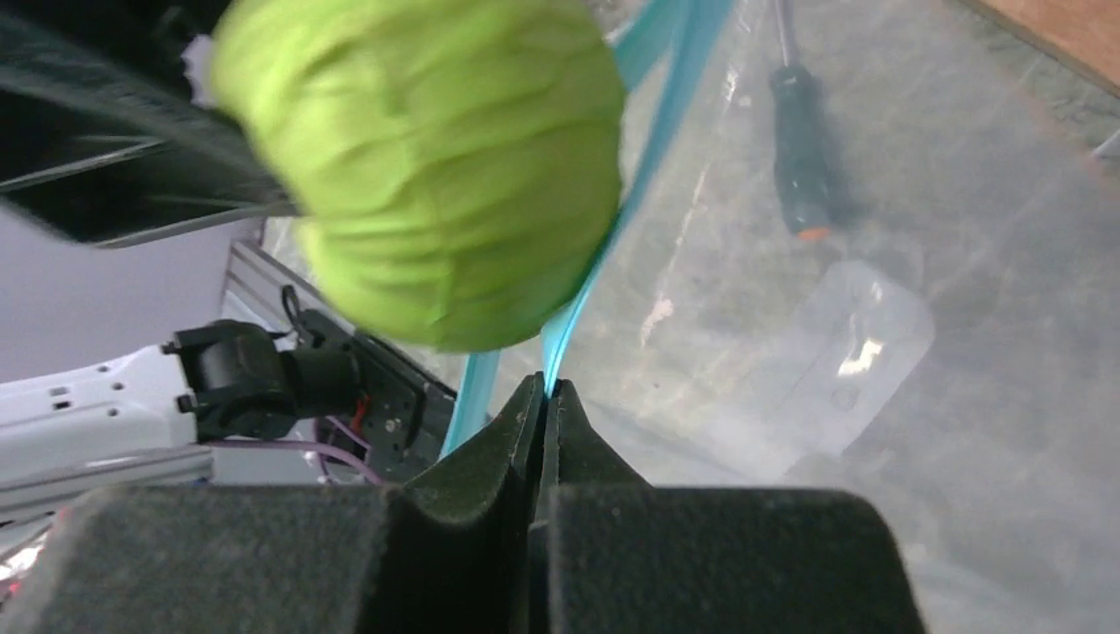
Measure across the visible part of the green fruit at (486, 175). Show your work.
True size ≈ 6.7 cm
Endpoints: (276, 175), (620, 175)
Size in the image = 620 - 276 = 344 px
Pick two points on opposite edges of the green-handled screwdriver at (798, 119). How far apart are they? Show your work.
True size ≈ 2.2 cm
Endpoints: (775, 123), (819, 116)
Size in the image = √((819 - 775)² + (123 - 116)²) = 45 px
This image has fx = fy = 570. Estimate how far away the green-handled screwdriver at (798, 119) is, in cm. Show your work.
Distance = focal length · true size / size in the image = 570 · 2.2 / 45 = 27.9 cm
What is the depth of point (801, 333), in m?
0.299
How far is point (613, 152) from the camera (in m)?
0.117
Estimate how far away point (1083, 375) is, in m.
0.231
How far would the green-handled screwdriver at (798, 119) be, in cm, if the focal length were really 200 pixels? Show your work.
Distance = focal length · true size / size in the image = 200 · 2.2 / 45 = 9.8 cm
